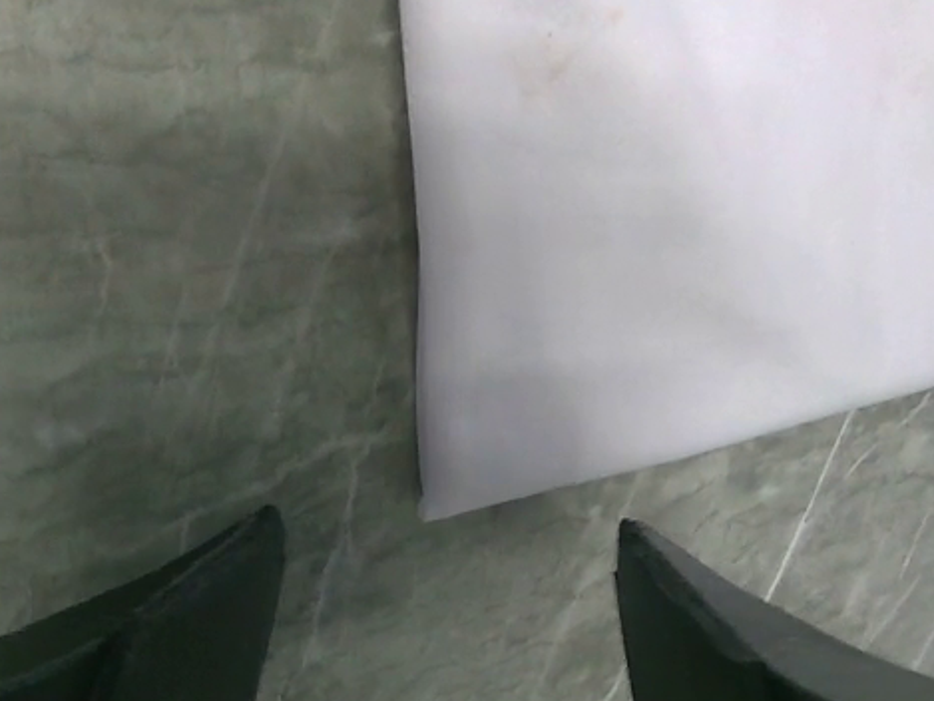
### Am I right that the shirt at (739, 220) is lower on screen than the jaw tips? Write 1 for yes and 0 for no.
0.

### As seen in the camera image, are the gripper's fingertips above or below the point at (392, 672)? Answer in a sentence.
The gripper's fingertips appear above the point at (392, 672) in the camera image.

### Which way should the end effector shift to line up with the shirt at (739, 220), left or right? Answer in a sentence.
Aligning the TCP with the shirt at (739, 220) requires a shift to the right.

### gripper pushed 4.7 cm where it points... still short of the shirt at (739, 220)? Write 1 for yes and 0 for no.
1

